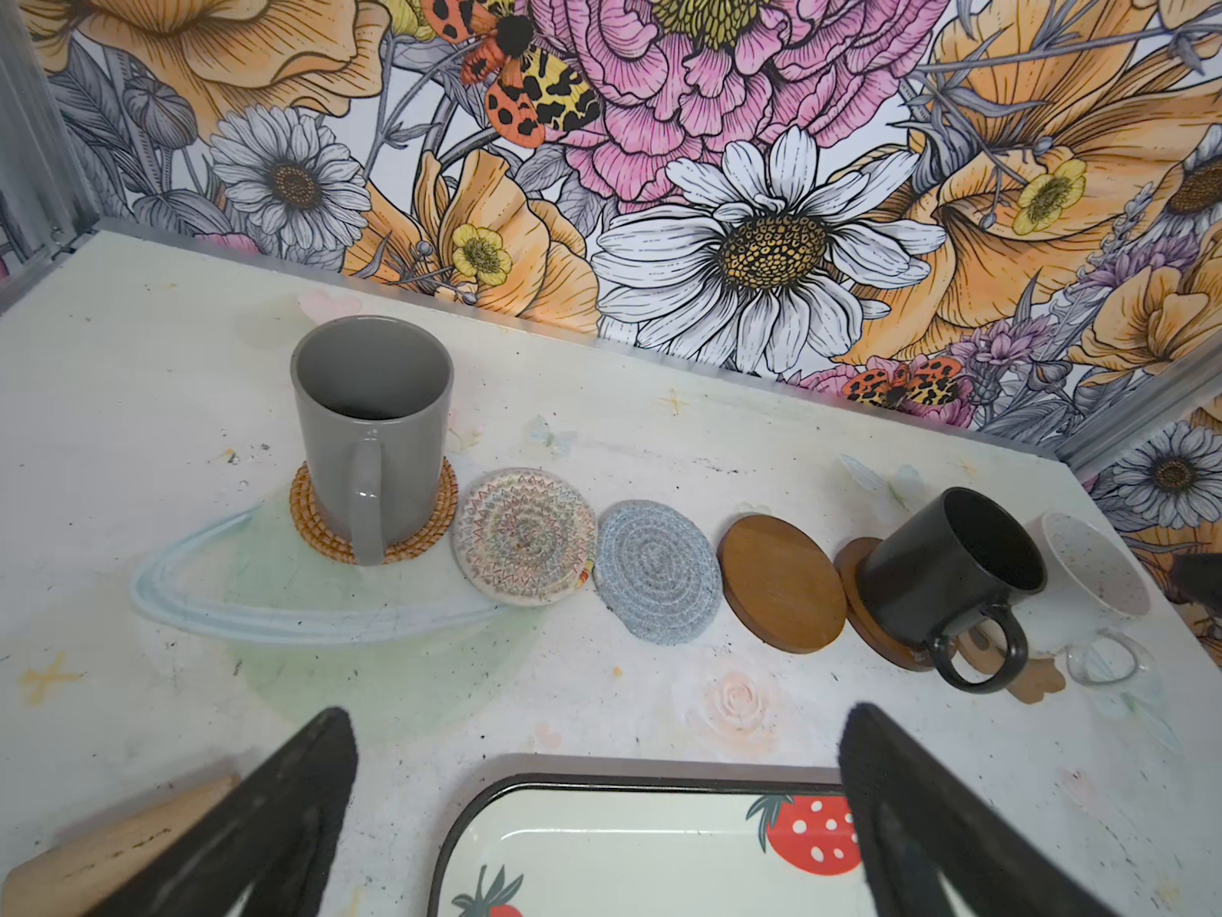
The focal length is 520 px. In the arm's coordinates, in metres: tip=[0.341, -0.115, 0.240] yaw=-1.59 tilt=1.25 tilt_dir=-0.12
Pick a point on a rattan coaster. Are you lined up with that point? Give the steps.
Rattan coaster: pixel (325, 542)
Spot straight below the gripper: (460, 889)
Offset right in the image ≈ -0.112 m
Offset up in the image ≈ 0.160 m
Image right, in the arm's axes = (cos(yaw), sin(yaw)) = (cos(-1.59), sin(-1.59)) = (-0.019, -1.000)
Image up, in the arm's axes = (-sin(yaw), cos(yaw)) = (1.000, -0.019)
Move = offset right * image right + offset up * image up = -0.112 * (-0.019, -1.000) + 0.160 * (1.000, -0.019) = (0.162, 0.109) m
Target = tip + move = (0.341, -0.115) + (0.162, 0.109) = (0.503, -0.006) m
Distance to move = sqrt(0.162^2 + 0.109^2) = 0.195 m
Lined up (within 0.02 m)? 0.195 >= 0.02, so no
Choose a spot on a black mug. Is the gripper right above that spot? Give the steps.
Black mug: pixel (955, 564)
Spot straight below the gripper: (460, 889)
Offset right in the image ≈ 0.298 m
Offset up in the image ≈ 0.160 m
Image right, in the arm's axes = (cos(yaw), sin(yaw)) = (cos(-1.59), sin(-1.59)) = (-0.019, -1.000)
Image up, in the arm's axes = (-sin(yaw), cos(yaw)) = (1.000, -0.019)
Move = offset right * image right + offset up * image up = 0.298 * (-0.019, -1.000) + 0.160 * (1.000, -0.019) = (0.154, -0.301) m
Target = tip + move = (0.341, -0.115) + (0.154, -0.301) = (0.495, -0.416) m
Distance to move = sqrt(0.154^2 + (-0.301)^2) = 0.338 m
Lined up (within 0.02 m)? 0.338 >= 0.02, so no
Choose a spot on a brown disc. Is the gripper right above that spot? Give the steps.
Brown disc: pixel (781, 584)
Spot straight below the gripper: (460, 889)
Offset right in the image ≈ 0.219 m
Offset up in the image ≈ 0.180 m
Image right, in the arm's axes = (cos(yaw), sin(yaw)) = (cos(-1.59), sin(-1.59)) = (-0.019, -1.000)
Image up, in the arm's axes = (-sin(yaw), cos(yaw)) = (1.000, -0.019)
Move = offset right * image right + offset up * image up = 0.219 * (-0.019, -1.000) + 0.180 * (1.000, -0.019) = (0.176, -0.222) m
Target = tip + move = (0.341, -0.115) + (0.176, -0.222) = (0.517, -0.337) m
Distance to move = sqrt(0.176^2 + (-0.222)^2) = 0.283 m
Lined up (within 0.02 m)? 0.283 >= 0.02, so no
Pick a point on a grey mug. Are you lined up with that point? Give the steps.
Grey mug: pixel (371, 369)
Spot straight below the gripper: (460, 889)
Offset right in the image ≈ -0.101 m
Offset up in the image ≈ 0.221 m
Image right, in the arm's axes = (cos(yaw), sin(yaw)) = (cos(-1.59), sin(-1.59)) = (-0.019, -1.000)
Image up, in the arm's axes = (-sin(yaw), cos(yaw)) = (1.000, -0.019)
Move = offset right * image right + offset up * image up = -0.101 * (-0.019, -1.000) + 0.221 * (1.000, -0.019) = (0.223, 0.097) m
Target = tip + move = (0.341, -0.115) + (0.223, 0.097) = (0.564, -0.018) m
Distance to move = sqrt(0.223^2 + 0.097^2) = 0.243 m
Lined up (within 0.02 m)? 0.243 >= 0.02, so no
